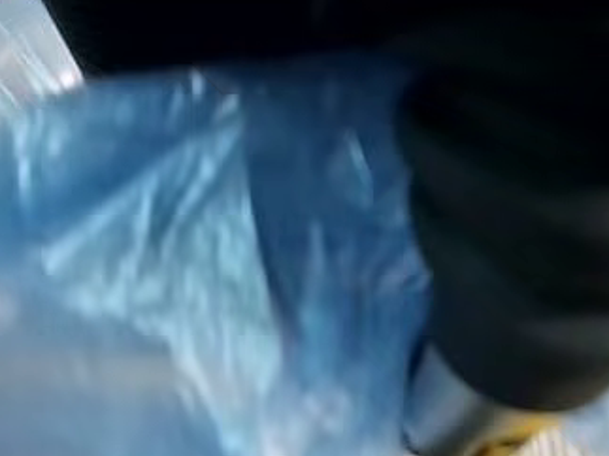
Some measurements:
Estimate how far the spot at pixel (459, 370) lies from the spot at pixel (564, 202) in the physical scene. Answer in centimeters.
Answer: ~2.8cm
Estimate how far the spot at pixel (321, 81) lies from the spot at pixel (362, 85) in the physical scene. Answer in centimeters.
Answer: ~0.8cm
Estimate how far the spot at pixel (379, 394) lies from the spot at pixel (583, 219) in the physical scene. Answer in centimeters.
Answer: ~4.2cm
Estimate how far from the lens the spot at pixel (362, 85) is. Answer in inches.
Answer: ~3.2in
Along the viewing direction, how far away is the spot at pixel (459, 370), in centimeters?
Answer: ~7.9cm
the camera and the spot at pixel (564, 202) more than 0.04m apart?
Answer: Yes
